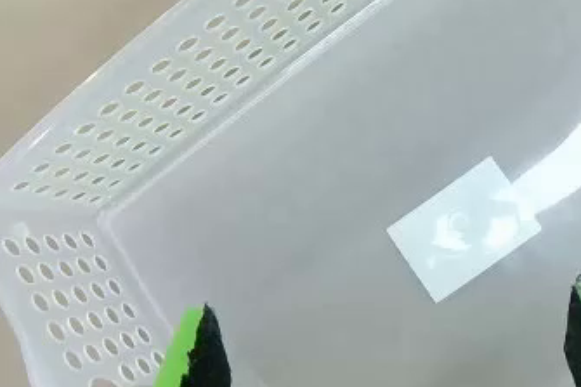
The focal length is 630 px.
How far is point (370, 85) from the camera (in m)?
0.251
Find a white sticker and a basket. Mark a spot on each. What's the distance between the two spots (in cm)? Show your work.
White sticker: at (476, 221), depth ≈ 23.7 cm
Basket: at (554, 47), depth ≈ 24.2 cm
Gap across the image ≈ 7.5 cm
Depth gap = 24.2 - 23.7 = 0.5 cm
Distance = √(gap across the image² + depth gap²) = √(7.5² + 0.5²) = 7.5 cm
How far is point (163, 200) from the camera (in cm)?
25.8
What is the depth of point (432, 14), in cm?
25.1
